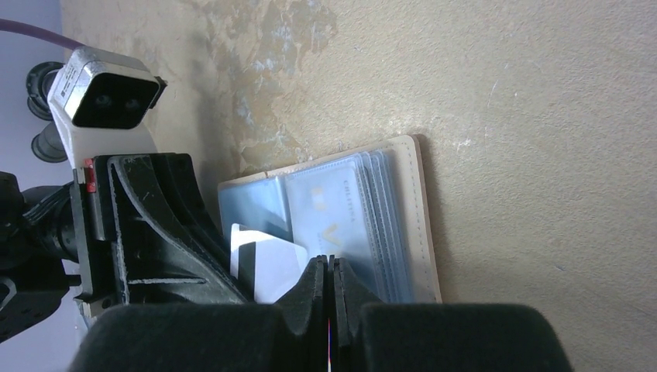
Seen from the camera, the spot at pixel (212, 104) lies at a depth of 0.246 metres.
Relative to the camera, the spot at pixel (119, 227) sits at a depth of 0.198 metres.
Seen from the camera, of the spot at pixel (178, 267) and the spot at pixel (512, 173) the further one is the spot at pixel (178, 267).
The vector from the spot at pixel (119, 227) to the spot at pixel (178, 267) has a length of 0.042 metres.
The distance from the spot at pixel (503, 238) to the spot at pixel (512, 173) is 0.023 metres.
